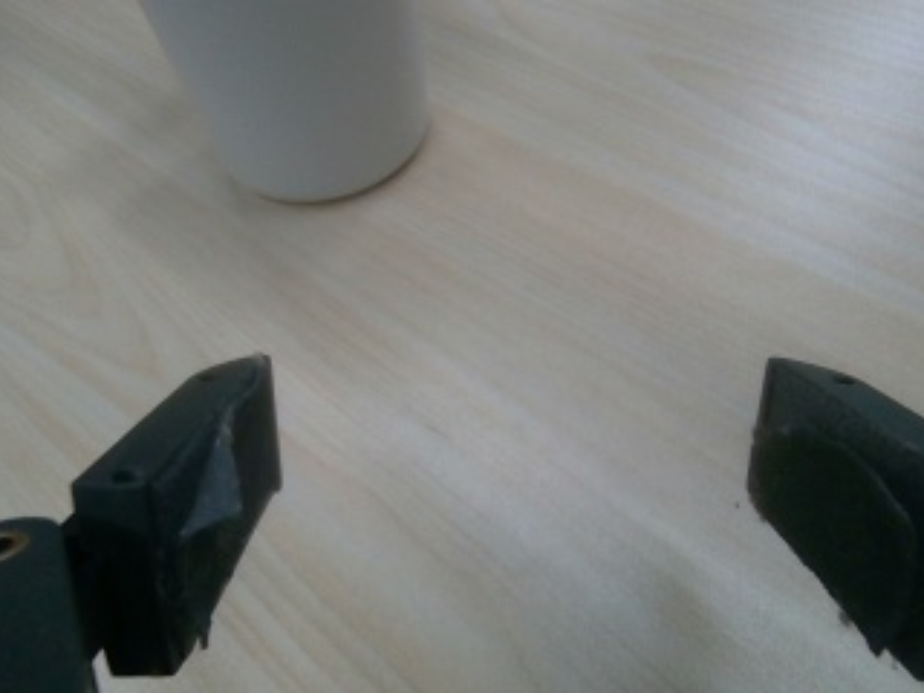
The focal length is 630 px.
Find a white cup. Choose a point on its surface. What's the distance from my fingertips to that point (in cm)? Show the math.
Where the fingertips would meet: pixel (504, 394), depth ≈ 11.2 cm
White cup: pixel (295, 67), depth ≈ 15.8 cm
Ahead = object depth - fingertip depth = 15.8 - 11.2 = 4.6 cm
Right of the fingertips ≈ -4.9 cm
Down from the fingertips ≈ -7.9 cm
Total distance = √(ahead² + right² + down²) = √(4.6² + (-4.9)² + (-7.9)²) = 10.4 cm
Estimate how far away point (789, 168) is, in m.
0.188
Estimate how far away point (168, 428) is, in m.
0.074
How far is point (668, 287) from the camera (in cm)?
16.8
